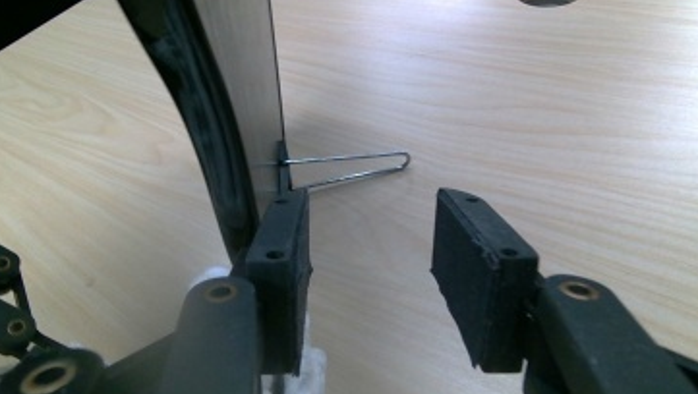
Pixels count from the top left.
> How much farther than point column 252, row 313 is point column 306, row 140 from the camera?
Estimated 214 millimeters.
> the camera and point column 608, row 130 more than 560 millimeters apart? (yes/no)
no
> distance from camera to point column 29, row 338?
Looks like 136 millimeters.
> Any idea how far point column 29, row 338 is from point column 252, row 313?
120 millimeters
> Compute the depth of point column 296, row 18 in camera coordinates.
It's 389 millimeters away.
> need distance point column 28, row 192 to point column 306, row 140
approx 210 millimeters
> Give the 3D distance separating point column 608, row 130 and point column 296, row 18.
That's roughly 277 millimeters.
